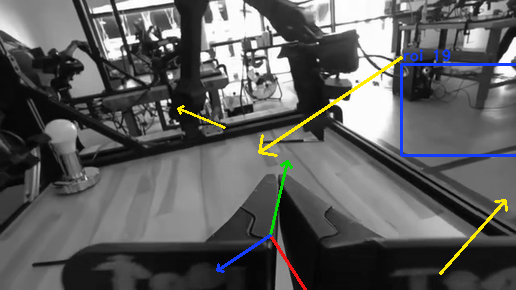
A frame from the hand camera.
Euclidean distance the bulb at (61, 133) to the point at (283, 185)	0.62 m
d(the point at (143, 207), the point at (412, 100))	3.60 m
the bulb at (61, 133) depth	0.55 m
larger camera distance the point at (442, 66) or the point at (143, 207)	The point at (442, 66)
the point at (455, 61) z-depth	2.96 m
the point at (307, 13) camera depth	0.48 m
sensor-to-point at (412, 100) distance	3.28 m
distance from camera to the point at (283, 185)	0.09 m
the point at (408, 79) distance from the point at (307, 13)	3.35 m
